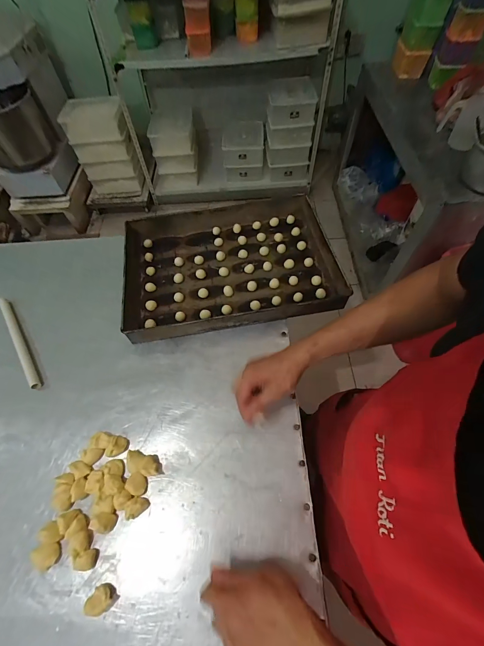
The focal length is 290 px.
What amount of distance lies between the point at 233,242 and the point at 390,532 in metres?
0.708

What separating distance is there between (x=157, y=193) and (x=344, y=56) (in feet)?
5.093

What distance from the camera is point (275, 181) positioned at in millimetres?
2110

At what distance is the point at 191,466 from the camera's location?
51.7 cm

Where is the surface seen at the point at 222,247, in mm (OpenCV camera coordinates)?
(-55, -204, 786)

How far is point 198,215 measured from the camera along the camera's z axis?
2.625 feet

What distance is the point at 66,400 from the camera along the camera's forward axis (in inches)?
22.73

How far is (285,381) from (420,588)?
0.263 m

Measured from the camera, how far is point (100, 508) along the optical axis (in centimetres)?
46.6

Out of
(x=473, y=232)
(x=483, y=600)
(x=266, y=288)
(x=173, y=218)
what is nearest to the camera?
(x=483, y=600)

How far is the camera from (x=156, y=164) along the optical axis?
1.944m

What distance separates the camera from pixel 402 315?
0.435 metres

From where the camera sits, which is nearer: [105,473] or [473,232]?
[105,473]

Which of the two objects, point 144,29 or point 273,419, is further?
point 144,29

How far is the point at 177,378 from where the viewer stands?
59.8cm

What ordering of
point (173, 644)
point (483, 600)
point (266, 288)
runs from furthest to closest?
point (266, 288) > point (173, 644) > point (483, 600)

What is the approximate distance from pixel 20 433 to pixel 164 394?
284 millimetres

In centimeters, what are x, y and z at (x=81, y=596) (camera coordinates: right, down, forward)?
(-24.5, 41.5, 42.6)

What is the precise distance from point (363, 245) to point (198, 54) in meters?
1.445

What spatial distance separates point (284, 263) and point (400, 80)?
1516 millimetres

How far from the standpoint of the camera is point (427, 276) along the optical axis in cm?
41.9

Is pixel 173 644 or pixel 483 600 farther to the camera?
pixel 173 644

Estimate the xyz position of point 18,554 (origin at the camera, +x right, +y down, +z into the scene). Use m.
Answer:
(-0.363, 0.376, 0.453)
